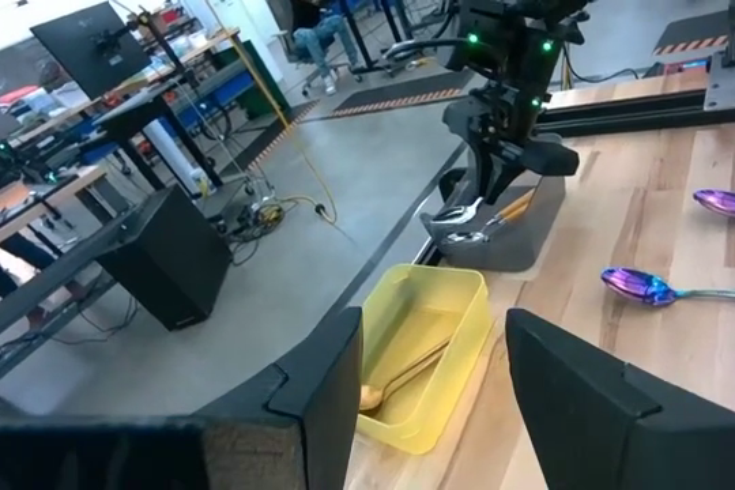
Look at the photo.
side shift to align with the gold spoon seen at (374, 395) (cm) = left by 3
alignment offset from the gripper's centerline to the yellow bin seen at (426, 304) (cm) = right by 3 / down by 19
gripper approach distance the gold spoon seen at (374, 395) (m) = 0.28
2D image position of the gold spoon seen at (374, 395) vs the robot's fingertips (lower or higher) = lower
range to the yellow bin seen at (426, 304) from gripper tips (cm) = 43
